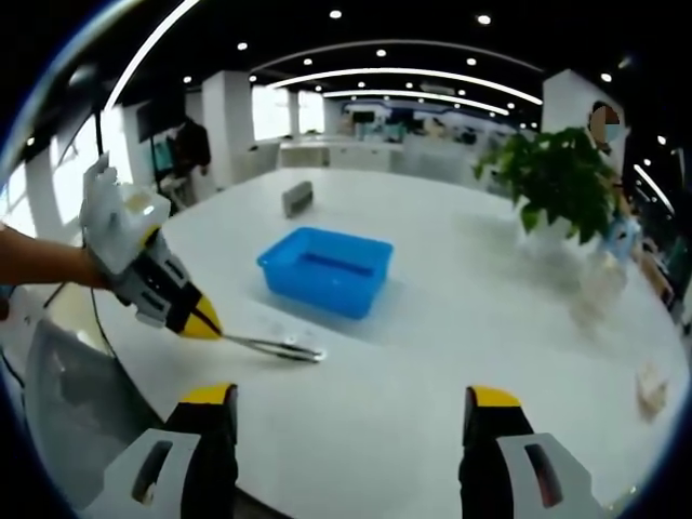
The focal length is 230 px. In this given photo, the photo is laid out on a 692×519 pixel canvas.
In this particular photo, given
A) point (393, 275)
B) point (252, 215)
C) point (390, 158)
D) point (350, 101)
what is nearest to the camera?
point (393, 275)

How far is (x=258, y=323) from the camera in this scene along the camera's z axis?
0.281 meters

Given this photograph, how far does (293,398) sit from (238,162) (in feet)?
14.278

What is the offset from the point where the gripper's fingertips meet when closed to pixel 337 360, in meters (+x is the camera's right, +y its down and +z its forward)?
(-0.017, 0.034, 0.116)

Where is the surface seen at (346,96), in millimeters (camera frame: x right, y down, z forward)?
(-75, -4747, 4729)

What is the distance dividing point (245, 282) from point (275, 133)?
229.56 inches

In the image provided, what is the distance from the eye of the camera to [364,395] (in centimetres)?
20.7

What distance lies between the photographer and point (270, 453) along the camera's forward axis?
5.95 inches

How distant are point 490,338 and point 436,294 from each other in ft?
0.355

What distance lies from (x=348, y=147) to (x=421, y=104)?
3.626 metres

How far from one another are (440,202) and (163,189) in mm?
2221

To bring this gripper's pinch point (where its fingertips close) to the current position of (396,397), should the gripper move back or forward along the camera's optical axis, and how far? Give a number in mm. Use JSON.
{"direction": "forward", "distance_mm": 78}

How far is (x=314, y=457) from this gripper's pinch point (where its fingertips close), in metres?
0.109

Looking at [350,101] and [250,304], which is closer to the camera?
[250,304]

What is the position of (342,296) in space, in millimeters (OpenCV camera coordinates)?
(-9, 27, 275)

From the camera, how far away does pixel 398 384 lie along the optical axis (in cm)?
21.6

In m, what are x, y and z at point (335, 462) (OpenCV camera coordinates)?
(-0.012, 0.164, 0.150)

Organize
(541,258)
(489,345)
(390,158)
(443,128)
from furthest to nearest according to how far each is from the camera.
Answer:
(443,128) → (390,158) → (541,258) → (489,345)

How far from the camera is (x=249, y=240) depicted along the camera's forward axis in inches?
18.50

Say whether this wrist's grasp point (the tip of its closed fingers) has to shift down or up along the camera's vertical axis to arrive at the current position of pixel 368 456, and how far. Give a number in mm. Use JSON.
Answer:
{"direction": "down", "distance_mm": 99}

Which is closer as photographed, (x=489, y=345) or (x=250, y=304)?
(x=489, y=345)

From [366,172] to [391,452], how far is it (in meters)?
1.078

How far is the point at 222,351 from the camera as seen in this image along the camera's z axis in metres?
0.240

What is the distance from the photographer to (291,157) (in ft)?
11.136

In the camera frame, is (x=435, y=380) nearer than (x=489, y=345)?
Yes

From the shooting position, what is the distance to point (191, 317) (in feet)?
0.621

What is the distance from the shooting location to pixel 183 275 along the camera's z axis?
0.639ft
